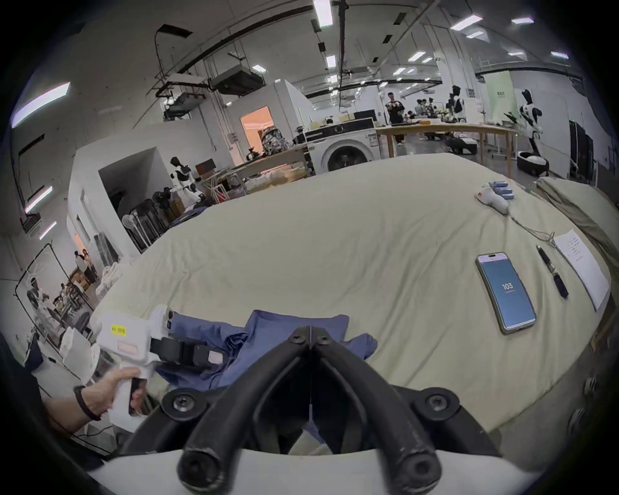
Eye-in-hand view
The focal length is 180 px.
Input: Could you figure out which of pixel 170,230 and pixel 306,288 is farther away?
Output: pixel 170,230
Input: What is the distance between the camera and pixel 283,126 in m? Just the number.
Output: 5.326
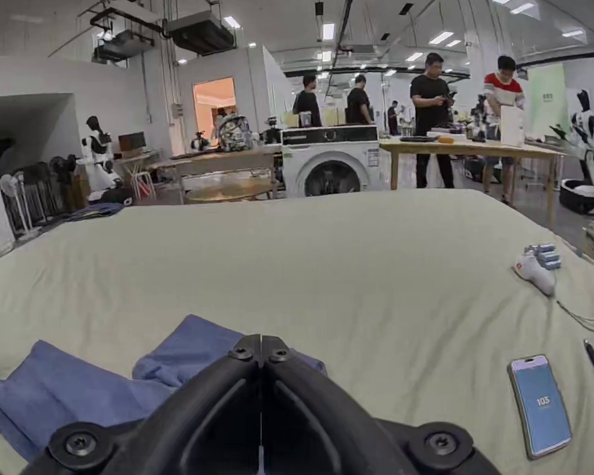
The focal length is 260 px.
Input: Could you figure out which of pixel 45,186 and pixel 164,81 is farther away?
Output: pixel 164,81
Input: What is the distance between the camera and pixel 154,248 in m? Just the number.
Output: 0.689
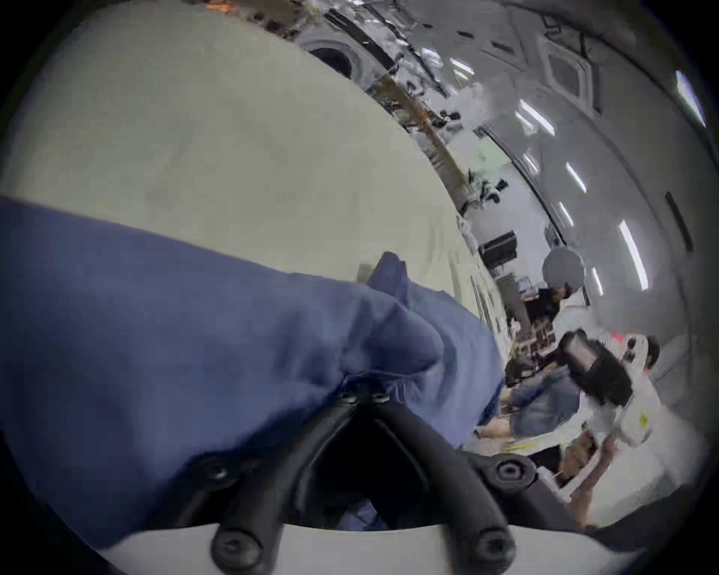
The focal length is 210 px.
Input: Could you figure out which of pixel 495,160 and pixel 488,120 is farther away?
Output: pixel 488,120
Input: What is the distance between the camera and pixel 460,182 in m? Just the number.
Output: 2.055
